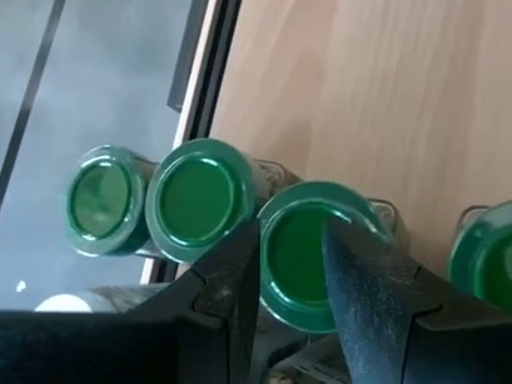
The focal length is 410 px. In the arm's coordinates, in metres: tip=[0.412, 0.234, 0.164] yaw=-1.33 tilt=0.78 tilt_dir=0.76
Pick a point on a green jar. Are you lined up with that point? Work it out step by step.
Green jar: at (208, 188)
Going straight down, the gripper lands at: (306, 237)
Error right in the image ~ -0.035 m
Error up in the image ~ 0.019 m
Image right, in the arm's axes = (cos(yaw), sin(yaw)) = (cos(-1.33), sin(-1.33)) = (0.238, -0.971)
Image up, in the arm's axes = (-sin(yaw), cos(yaw)) = (0.971, 0.238)
Move = error right * image right + error up * image up = -0.035 * (0.238, -0.971) + 0.019 * (0.971, 0.238) = (0.010, 0.039) m
Goal = tip + move = (0.412, 0.234) + (0.010, 0.039) = (0.422, 0.273) m
Distance to move = sqrt(0.010**2 + 0.039**2) = 0.040 m
Lined up (within 0.02 m)? 0.040 >= 0.02, so no
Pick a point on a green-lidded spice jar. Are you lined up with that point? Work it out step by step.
Green-lidded spice jar: at (108, 232)
Going straight down, the gripper lands at: (306, 237)
Error right in the image ~ -0.077 m
Error up in the image ~ 0.005 m
Image right, in the arm's axes = (cos(yaw), sin(yaw)) = (cos(-1.33), sin(-1.33)) = (0.238, -0.971)
Image up, in the arm's axes = (-sin(yaw), cos(yaw)) = (0.971, 0.238)
Move = error right * image right + error up * image up = -0.077 * (0.238, -0.971) + 0.005 * (0.971, 0.238) = (-0.013, 0.076) m
Goal = tip + move = (0.412, 0.234) + (-0.013, 0.076) = (0.399, 0.310) m
Distance to move = sqrt((-0.013)**2 + 0.076**2) = 0.077 m
Lined up (within 0.02 m)? 0.077 >= 0.02, so no
